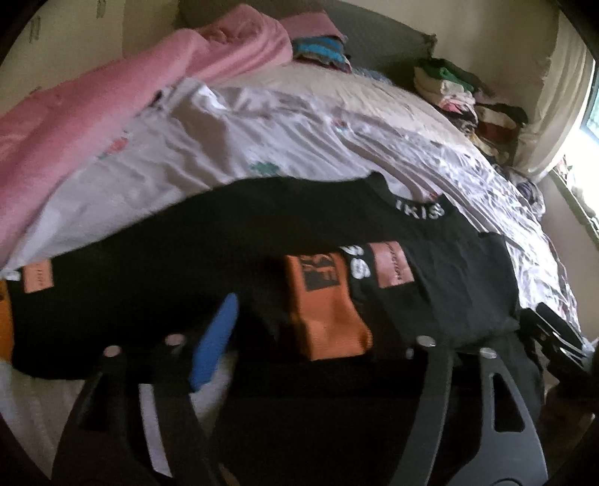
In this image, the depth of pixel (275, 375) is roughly 13.1 cm.
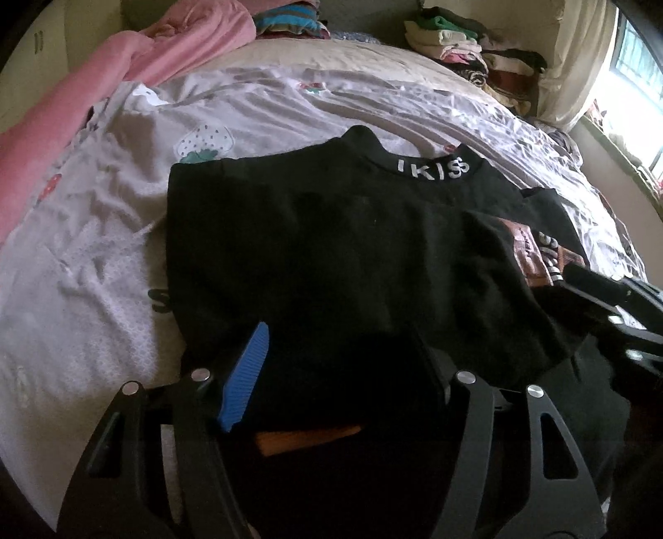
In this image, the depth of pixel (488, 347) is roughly 11.1 cm.
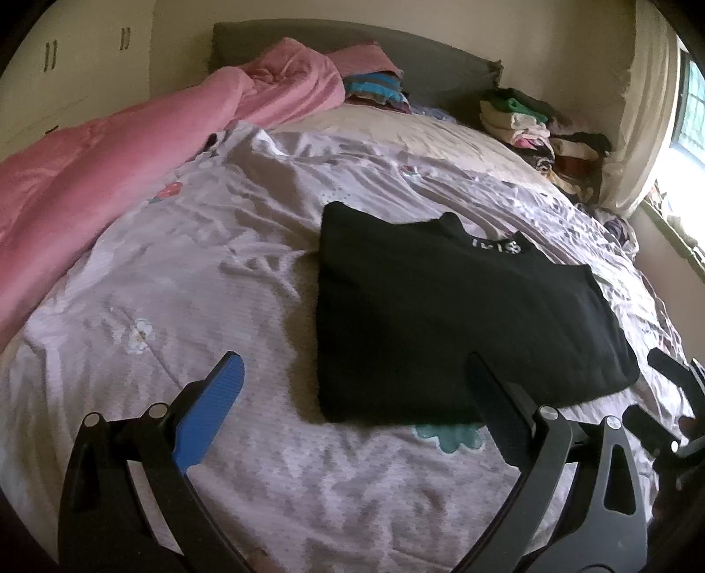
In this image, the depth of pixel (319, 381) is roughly 16.8 cm.
